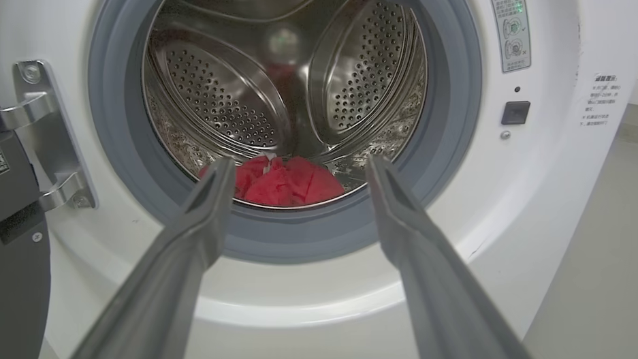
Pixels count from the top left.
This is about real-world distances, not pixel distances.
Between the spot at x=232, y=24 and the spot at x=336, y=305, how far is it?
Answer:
497 mm
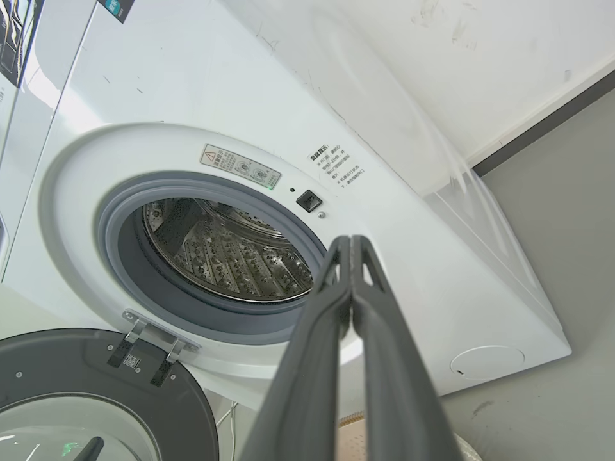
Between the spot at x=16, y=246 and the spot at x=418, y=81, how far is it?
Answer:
864 mm
